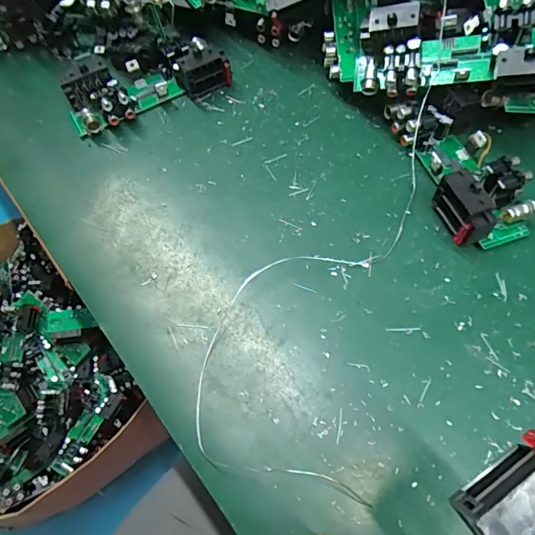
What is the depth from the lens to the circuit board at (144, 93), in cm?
36.5
